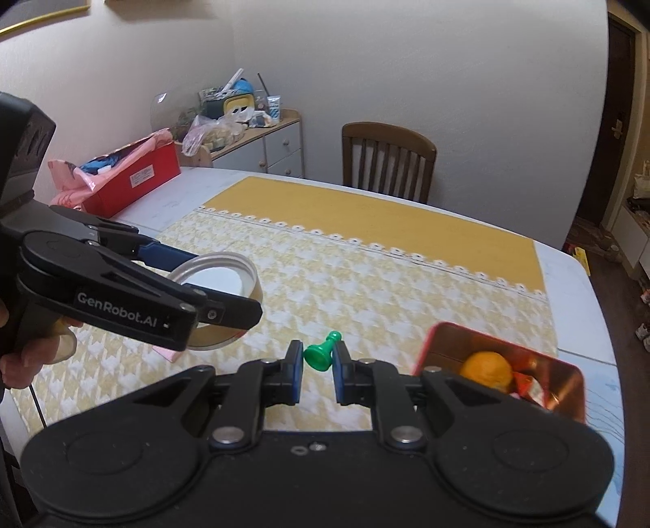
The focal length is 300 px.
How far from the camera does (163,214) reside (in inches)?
24.00

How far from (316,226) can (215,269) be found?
34.6cm

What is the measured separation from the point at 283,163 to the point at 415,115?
0.585 meters

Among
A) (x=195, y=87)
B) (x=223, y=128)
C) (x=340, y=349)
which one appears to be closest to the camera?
(x=340, y=349)

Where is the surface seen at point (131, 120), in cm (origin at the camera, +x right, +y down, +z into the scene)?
(-61.9, -51.6, 75.6)

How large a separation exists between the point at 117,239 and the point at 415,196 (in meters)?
1.129

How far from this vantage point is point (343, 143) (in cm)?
121.3

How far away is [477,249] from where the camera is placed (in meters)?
0.470

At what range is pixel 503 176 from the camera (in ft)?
3.339

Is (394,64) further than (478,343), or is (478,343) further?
(394,64)

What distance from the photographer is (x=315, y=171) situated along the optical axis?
139.9 centimetres

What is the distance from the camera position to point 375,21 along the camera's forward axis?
0.845 metres

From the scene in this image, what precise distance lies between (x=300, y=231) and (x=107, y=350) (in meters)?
0.362

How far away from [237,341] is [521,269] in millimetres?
452

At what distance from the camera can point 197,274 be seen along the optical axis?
205mm

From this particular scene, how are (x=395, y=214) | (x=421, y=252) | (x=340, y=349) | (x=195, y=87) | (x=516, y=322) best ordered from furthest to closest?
(x=195, y=87), (x=395, y=214), (x=421, y=252), (x=516, y=322), (x=340, y=349)

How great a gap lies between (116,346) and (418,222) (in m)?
0.533

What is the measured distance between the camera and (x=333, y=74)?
3.471 feet

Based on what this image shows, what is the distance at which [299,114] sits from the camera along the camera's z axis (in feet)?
3.980

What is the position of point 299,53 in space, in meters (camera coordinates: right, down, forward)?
(-0.086, -0.964, 1.043)

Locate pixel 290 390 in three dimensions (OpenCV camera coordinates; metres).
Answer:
(-0.009, 0.036, 0.091)

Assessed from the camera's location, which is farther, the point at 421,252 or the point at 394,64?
the point at 394,64

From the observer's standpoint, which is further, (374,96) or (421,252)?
(374,96)
